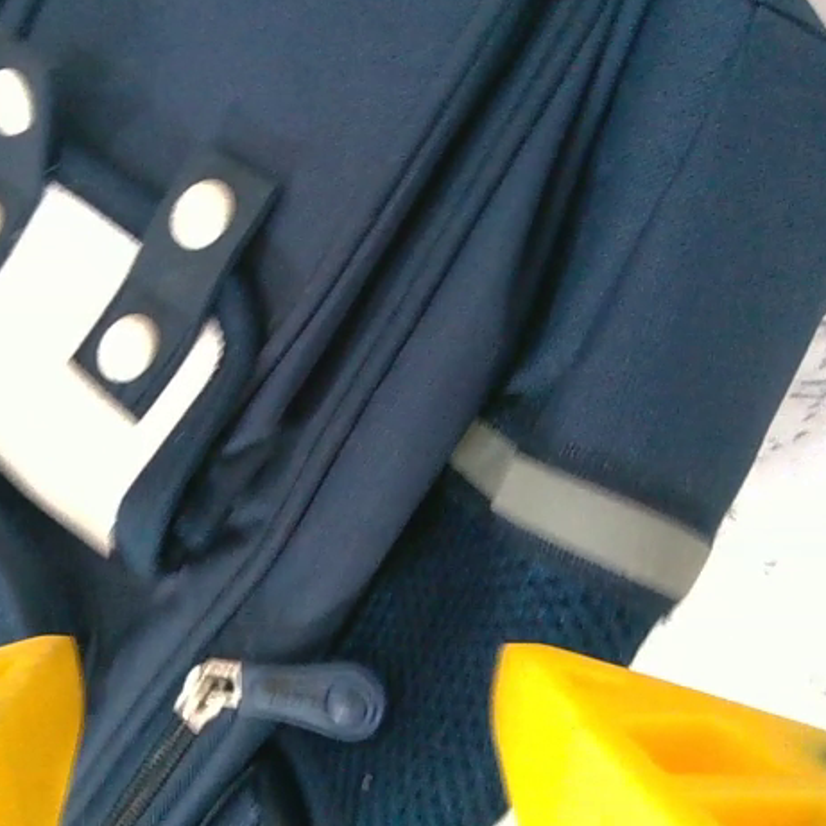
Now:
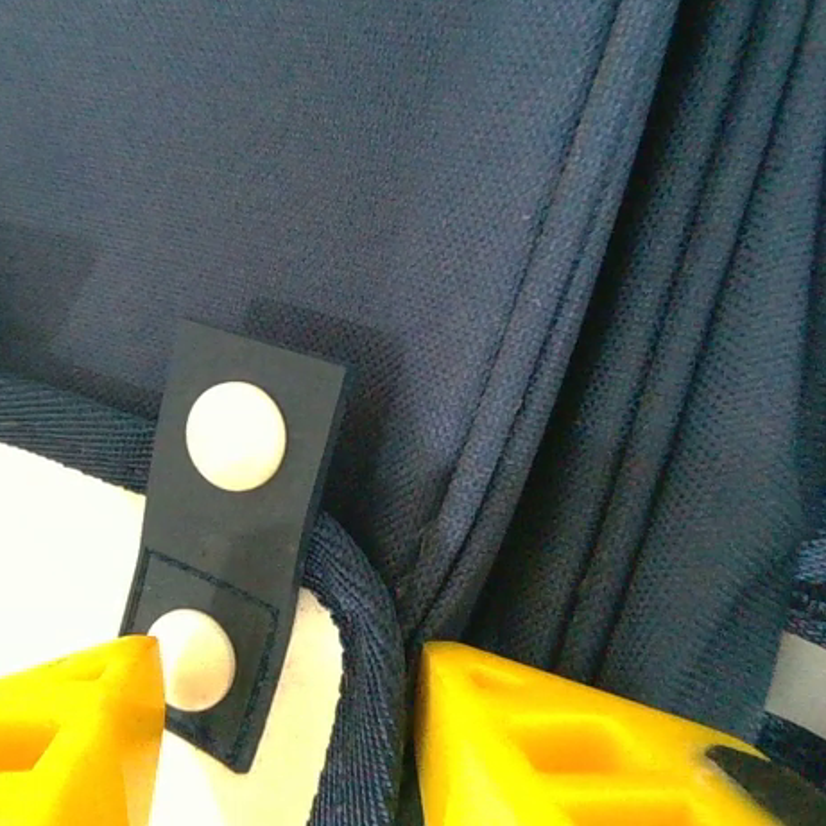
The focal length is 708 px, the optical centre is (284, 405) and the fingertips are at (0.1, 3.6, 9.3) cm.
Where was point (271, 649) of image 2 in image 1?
[180, 347]
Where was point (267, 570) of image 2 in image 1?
[191, 300]
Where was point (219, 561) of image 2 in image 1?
[167, 290]
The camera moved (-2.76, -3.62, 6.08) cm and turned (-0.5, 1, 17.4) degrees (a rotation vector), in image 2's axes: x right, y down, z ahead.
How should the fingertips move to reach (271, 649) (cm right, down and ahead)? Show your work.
Same point in image 1: (180, 347)
Lens distortion: small
Corrected for the turn = (180, 347) rotated by (0.5, -1, -17.4) degrees = (154, 376)
Shift in y = 376 − 649 = -273 px
Pixels from centre = 376 − 405 = -29 px
Depth = (focal length × move down − pixels from centre × move ahead) / shift = (708 × (-3.62) − (-29) × 6.08) / (-273) = (-2562.96 − (-176.32)) / (-273) = -2386.64 / (-273) = 8.7 cm
Right of the camera = (x − centre x) × depth / focal length = (271 − 284) × 8.7 / 708 = -0.2 cm
Down from the camera = (y − centre y) × depth / focal length = (649 − 405) × 8.7 / 708 = 3.0 cm
Offset = (right, down, depth) − fingertips = (-0.2, 3.0, 8.7) − (0.1, 3.6, 9.3) = (-0.3, -0.6, -0.6) cm
Between the fingers? yes
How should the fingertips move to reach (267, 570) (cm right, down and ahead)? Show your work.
Same point in image 1: (191, 300)
Lens distortion: small
Corrected for the turn = (191, 300) rotated by (0.5, -1, -17.4) degrees = (150, 328)
Shift in y = 328 − 570 = -242 px
Pixels from centre = 328 − 405 = -77 px
Depth = (focal length × move down − pixels from centre × move ahead) / shift = (708 × (-3.62) − (-77) × 6.08) / (-242) = (-2562.96 − (-468.16)) / (-242) = -2094.8 / (-242) = 8.7 cm
Right of the camera = (x − centre x) × depth / focal length = (267 − 284) × 8.7 / 708 = -0.2 cm
Down from the camera = (y − centre y) × depth / focal length = (570 − 405) × 8.7 / 708 = 2.0 cm
Offset = (right, down, depth) − fingertips = (-0.2, 2.0, 8.7) − (0.1, 3.6, 9.3) = (-0.3, -1.6, -0.6) cm
Between the fingers? maybe
